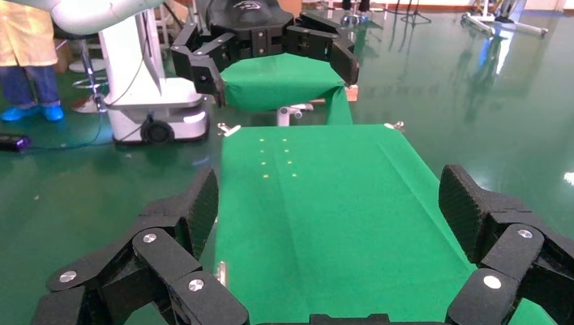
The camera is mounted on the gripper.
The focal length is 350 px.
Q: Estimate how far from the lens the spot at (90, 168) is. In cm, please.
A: 183.7 cm
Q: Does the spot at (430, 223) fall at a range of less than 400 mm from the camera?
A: no
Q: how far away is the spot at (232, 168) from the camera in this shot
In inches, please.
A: 36.6 in
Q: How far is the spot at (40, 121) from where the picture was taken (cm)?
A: 226.9 cm
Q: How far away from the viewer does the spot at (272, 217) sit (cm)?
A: 78.5 cm
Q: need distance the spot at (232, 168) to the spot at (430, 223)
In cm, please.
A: 50.0 cm
